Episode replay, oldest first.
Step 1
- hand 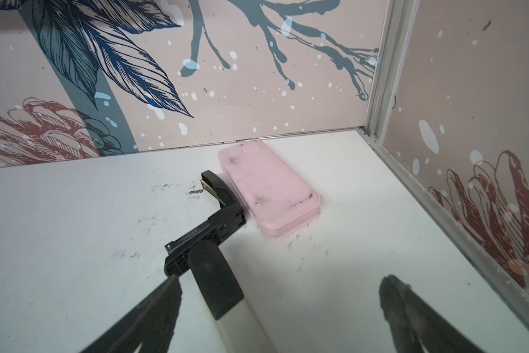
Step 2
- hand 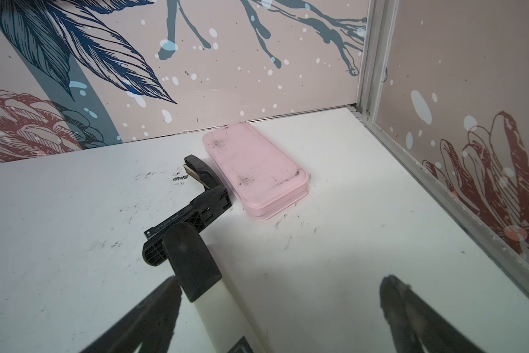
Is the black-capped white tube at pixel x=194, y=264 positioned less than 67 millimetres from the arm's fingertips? no
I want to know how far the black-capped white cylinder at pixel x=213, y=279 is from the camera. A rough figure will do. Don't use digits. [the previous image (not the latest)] one hundred sixty-seven millimetres
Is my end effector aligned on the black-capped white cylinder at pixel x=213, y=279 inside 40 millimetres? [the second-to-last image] no
